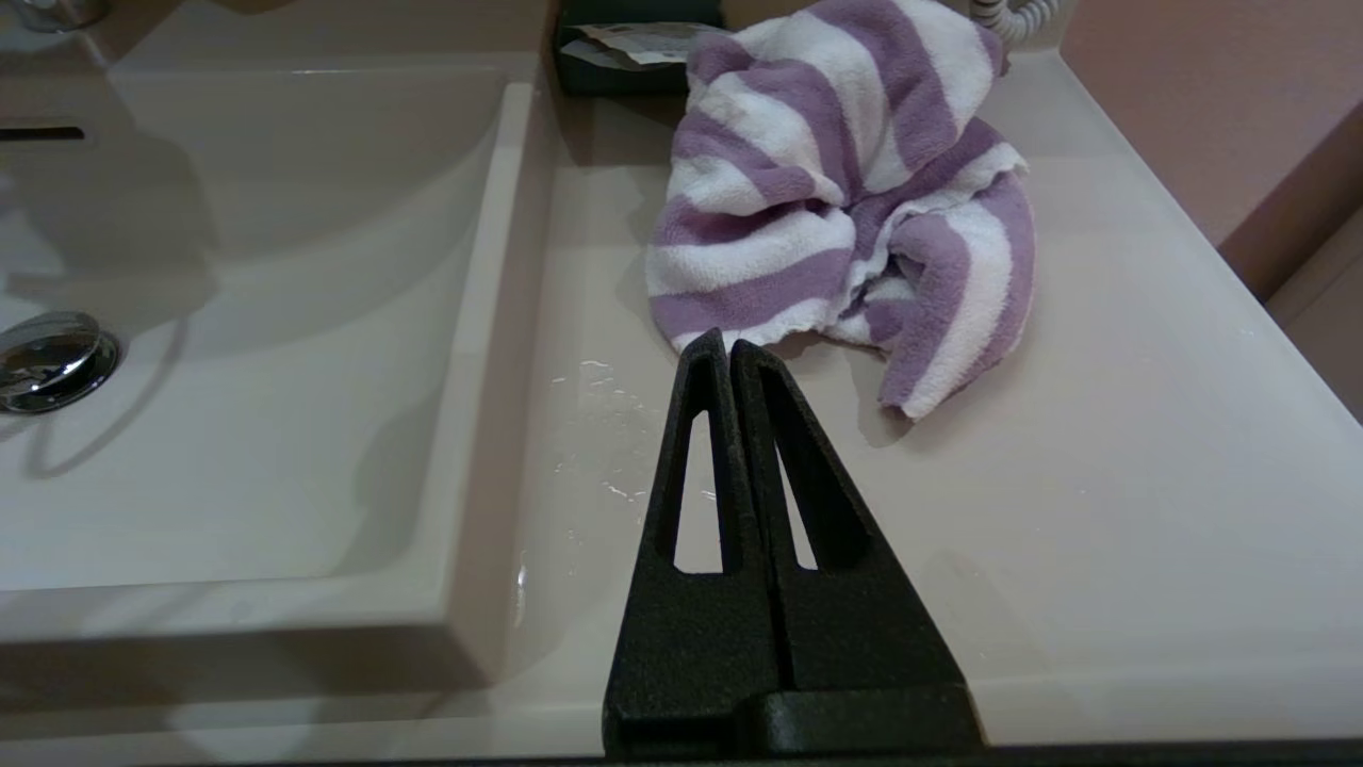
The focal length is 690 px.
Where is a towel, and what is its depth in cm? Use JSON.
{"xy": [840, 201], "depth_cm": 31.5}
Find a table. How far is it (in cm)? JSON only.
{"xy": [1118, 447], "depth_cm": 28.0}
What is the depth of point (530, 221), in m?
0.333
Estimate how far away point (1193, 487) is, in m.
0.268
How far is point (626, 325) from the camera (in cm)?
32.7
